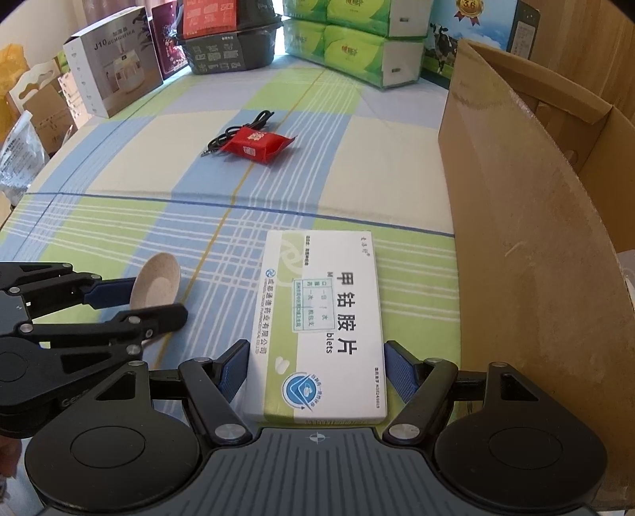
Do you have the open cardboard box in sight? yes
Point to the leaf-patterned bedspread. can't see any leaf-patterned bedspread
